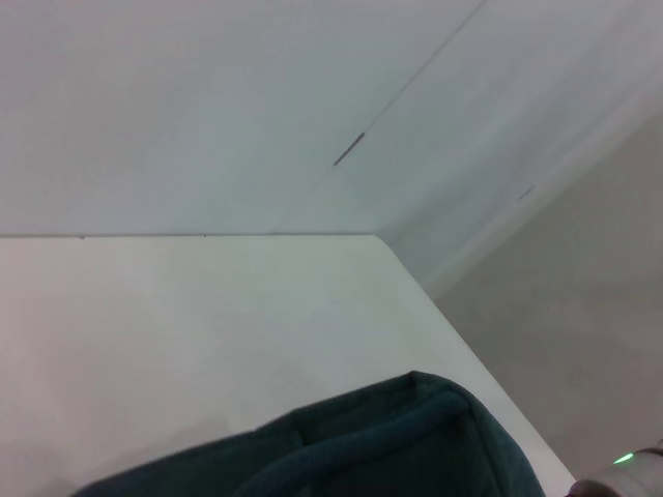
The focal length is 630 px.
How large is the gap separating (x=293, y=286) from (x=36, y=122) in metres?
0.33

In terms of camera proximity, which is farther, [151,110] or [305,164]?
[305,164]

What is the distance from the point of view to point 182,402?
42.2 cm

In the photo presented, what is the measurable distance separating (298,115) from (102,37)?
0.20m

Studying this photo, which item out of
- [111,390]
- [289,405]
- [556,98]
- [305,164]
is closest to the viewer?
[111,390]

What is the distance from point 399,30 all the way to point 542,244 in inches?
49.27

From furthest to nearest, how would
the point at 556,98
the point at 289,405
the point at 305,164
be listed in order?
the point at 556,98
the point at 305,164
the point at 289,405

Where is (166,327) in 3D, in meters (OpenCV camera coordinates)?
(-0.115, 0.055, 0.459)

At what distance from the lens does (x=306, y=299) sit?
629 millimetres

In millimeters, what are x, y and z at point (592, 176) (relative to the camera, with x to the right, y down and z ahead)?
(657, -185, 1566)

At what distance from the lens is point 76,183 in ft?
1.33

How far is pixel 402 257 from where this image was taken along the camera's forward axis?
109.3 cm

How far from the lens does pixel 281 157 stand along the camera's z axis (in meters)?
0.54

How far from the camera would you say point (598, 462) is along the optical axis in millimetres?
1591

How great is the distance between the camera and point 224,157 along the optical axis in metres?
0.48

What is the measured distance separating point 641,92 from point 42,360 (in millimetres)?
1169

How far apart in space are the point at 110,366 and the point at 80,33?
0.20 meters

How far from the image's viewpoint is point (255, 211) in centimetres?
59.5

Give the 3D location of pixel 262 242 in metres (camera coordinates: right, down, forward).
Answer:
(-0.063, -0.009, 0.640)

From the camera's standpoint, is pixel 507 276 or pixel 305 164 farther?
pixel 507 276

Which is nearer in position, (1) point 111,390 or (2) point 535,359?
(1) point 111,390

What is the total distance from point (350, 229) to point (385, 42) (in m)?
0.34

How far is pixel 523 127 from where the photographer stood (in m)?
0.90
